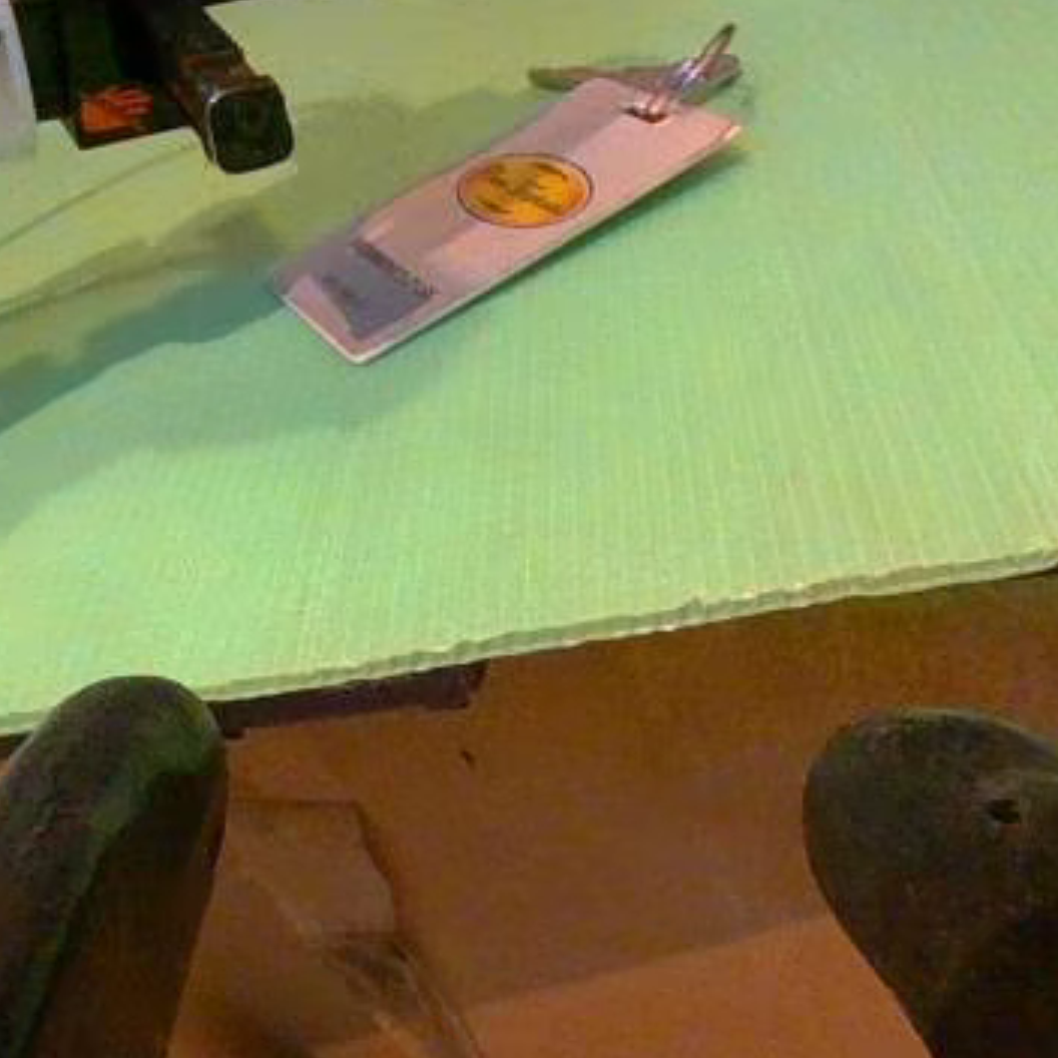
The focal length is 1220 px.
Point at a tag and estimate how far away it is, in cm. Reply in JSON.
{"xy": [503, 214], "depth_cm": 23.3}
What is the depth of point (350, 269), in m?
0.24
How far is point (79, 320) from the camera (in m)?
0.27
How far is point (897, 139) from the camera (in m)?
0.21
